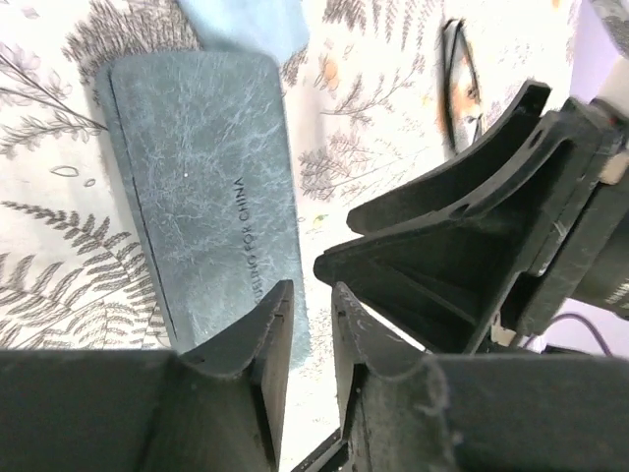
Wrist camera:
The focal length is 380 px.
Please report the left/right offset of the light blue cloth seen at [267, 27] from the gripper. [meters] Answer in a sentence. The lateral offset of the light blue cloth seen at [267, 27] from the gripper fingertips is 0.023 m left.
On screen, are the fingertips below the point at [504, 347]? No.
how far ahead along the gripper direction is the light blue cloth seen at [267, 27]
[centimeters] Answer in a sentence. Moving straight along its axis, the tool tip reaches the level of the light blue cloth seen at [267, 27] after 12.7 cm.
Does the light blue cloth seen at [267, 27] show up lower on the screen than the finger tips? No.
